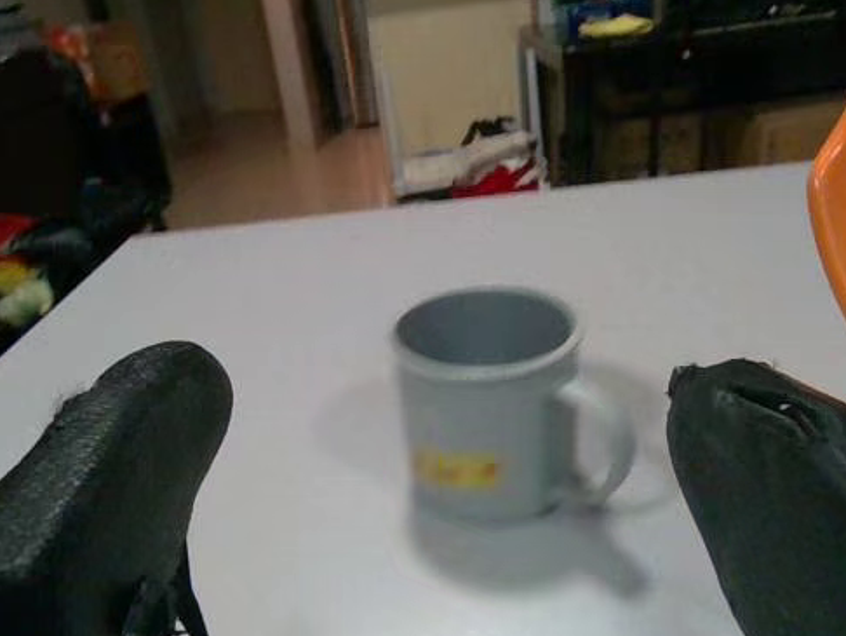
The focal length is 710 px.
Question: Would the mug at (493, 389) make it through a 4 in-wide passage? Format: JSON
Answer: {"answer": true}

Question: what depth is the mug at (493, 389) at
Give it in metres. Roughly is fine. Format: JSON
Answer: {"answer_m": 0.27}

